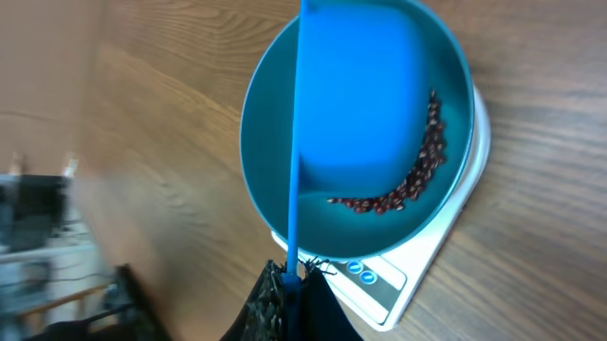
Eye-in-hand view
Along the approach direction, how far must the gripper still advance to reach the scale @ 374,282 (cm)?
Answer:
12.5 centimetres forward.
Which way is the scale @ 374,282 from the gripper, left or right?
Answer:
I'd say right.
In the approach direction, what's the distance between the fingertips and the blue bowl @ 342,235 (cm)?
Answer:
10.9 centimetres ahead.
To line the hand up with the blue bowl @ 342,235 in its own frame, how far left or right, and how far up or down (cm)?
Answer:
Shift 2.9 centimetres to the right and 6.3 centimetres down.
